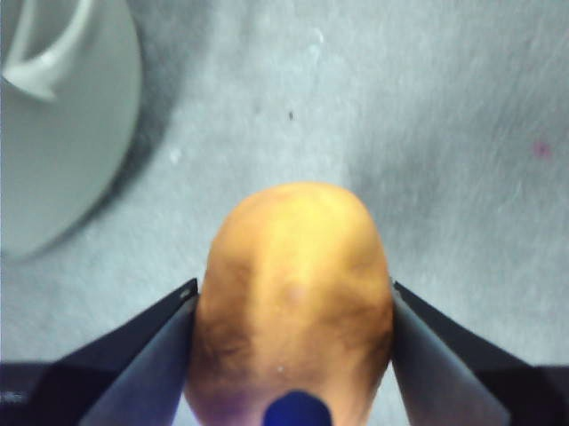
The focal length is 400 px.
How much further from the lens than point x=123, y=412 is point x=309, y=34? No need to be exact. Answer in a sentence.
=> My estimate is 201mm.
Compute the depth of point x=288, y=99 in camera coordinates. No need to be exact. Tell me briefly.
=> Looks like 278mm.
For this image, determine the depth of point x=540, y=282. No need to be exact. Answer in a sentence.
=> I'd estimate 242mm.
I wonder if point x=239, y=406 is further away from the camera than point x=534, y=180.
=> No.
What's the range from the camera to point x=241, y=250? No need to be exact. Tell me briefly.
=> 100mm.
